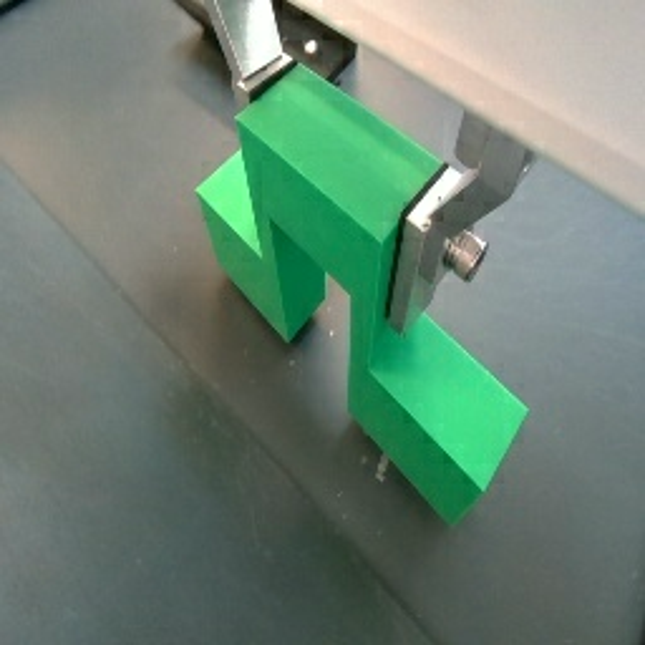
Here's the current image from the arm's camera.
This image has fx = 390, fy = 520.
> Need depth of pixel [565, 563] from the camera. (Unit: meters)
Roughly 0.177 meters.
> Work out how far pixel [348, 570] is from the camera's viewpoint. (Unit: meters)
0.162 meters from the camera.
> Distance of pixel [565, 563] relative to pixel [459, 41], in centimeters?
My estimate is 18.5 centimeters.
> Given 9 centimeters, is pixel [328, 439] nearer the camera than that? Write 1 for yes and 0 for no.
0
